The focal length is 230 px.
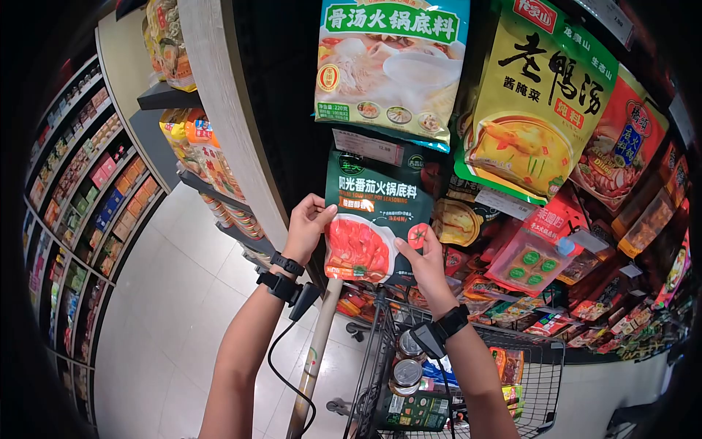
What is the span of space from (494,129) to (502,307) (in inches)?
27.78

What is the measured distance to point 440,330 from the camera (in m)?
0.316

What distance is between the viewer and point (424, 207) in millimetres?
352

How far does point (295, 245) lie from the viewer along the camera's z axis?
331mm

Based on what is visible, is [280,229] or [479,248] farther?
[479,248]

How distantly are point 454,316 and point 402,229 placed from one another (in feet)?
0.547

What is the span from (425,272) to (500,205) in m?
0.154

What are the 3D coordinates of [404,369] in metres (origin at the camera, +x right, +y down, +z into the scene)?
(0.110, 0.414, 0.541)

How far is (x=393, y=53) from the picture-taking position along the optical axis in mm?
167

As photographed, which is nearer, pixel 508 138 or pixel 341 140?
pixel 508 138

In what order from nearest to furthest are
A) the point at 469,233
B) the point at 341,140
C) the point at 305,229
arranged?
the point at 341,140 < the point at 305,229 < the point at 469,233

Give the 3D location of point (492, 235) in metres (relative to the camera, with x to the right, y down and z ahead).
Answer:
(0.316, 0.026, 0.495)

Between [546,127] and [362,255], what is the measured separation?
1.107 feet

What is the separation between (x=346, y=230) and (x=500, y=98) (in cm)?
30.2

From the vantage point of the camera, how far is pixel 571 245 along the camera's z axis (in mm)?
331

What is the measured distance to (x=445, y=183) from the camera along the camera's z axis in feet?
1.496

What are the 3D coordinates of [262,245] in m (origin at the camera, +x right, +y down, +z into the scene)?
(-0.375, 0.075, 0.752)

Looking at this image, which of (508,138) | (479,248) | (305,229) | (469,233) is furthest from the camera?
(479,248)

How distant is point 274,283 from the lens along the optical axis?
305 millimetres

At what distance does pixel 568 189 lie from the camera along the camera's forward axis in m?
0.359

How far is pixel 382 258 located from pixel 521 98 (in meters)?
0.317

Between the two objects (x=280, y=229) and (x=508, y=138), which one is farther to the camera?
(x=280, y=229)

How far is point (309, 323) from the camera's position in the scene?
1.161 meters
